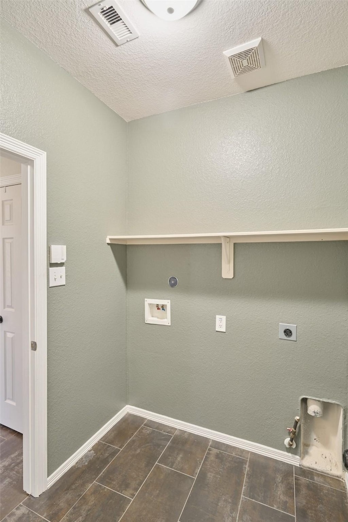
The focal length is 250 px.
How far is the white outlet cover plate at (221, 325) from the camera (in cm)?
192.5
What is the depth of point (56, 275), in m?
1.595
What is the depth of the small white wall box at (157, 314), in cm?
217.8
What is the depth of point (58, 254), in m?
1.574
